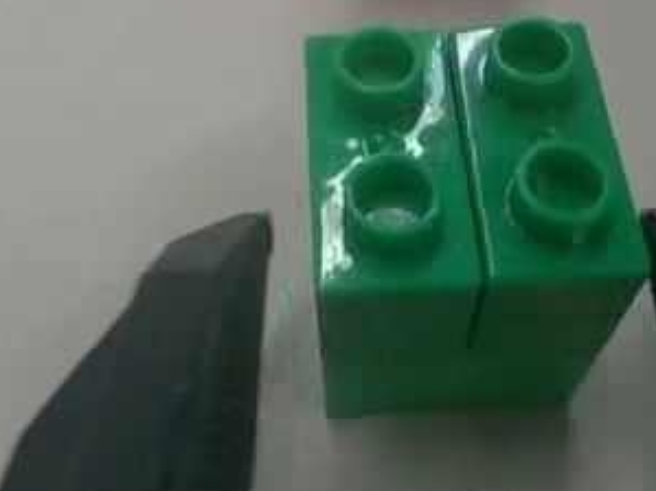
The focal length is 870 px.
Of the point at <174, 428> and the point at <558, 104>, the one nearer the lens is the point at <174, 428>.
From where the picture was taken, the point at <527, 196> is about 8.1 cm away.
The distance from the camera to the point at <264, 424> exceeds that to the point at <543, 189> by 2.2 cm.
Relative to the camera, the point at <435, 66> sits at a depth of 9.5 cm.
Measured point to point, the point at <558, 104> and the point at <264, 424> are 5.2 cm apart.
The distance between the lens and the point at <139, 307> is 7.8 cm.
